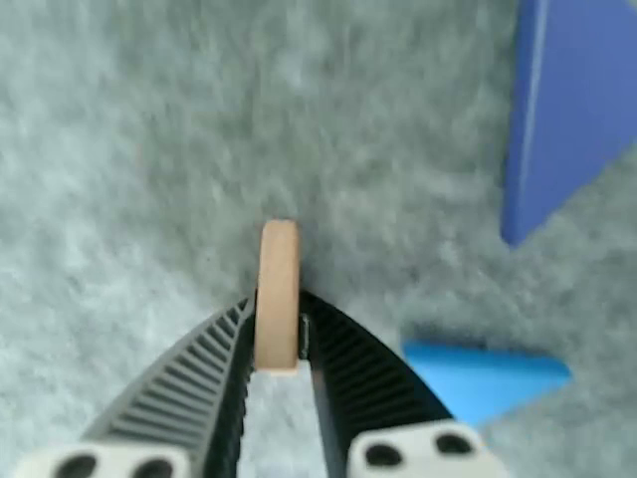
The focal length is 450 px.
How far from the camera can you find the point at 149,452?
6.9 centimetres

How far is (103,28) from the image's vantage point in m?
0.082

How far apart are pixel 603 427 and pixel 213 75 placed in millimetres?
159

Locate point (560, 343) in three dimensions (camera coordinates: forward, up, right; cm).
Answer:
(12.6, -3.0, 7.0)

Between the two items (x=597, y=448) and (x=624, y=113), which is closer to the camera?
(x=624, y=113)

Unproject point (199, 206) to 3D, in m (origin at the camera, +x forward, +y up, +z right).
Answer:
(0.098, 0.006, -0.024)

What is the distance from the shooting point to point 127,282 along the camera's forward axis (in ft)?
0.344

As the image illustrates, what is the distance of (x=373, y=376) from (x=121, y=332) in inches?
2.46

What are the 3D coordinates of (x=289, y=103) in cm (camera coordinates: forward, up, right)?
(9.0, 2.6, -0.4)

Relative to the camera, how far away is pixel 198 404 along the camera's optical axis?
0.082 meters

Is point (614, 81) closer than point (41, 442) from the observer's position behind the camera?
Yes

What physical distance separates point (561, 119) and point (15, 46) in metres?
0.101

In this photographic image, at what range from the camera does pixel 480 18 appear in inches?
3.37

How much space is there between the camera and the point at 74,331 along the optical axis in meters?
0.110

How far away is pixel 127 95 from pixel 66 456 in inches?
2.47

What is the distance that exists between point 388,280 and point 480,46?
55mm

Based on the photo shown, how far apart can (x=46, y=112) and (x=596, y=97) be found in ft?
0.338

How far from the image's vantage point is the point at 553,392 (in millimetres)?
136

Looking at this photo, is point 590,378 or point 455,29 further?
point 590,378

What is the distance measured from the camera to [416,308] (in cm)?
11.7

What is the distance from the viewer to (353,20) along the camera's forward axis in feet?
0.276
